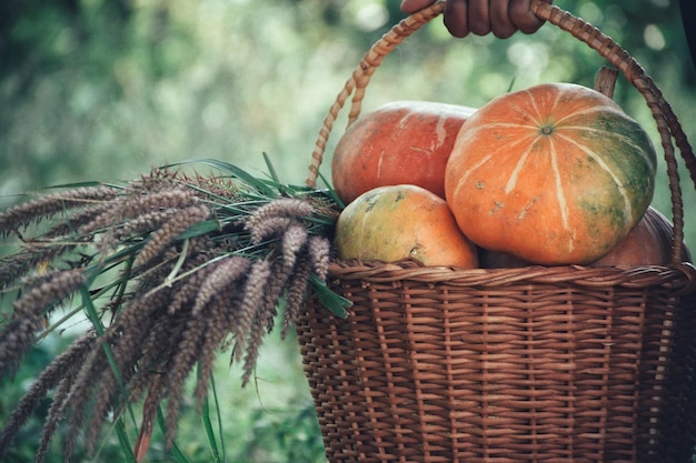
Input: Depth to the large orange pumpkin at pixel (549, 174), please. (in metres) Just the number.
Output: 0.963
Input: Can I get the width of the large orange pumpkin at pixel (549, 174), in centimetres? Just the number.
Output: 18.0
